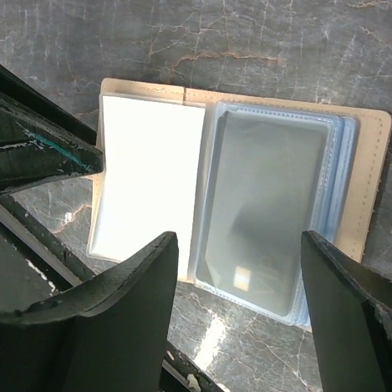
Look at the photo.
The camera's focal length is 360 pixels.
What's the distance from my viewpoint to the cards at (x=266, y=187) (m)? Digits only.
0.158
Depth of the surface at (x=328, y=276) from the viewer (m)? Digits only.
0.099
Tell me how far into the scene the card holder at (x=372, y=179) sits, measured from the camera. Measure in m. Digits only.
0.141
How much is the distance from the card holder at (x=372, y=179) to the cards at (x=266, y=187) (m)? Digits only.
0.045
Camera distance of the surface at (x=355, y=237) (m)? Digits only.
0.148
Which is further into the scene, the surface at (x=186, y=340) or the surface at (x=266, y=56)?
surface at (x=186, y=340)
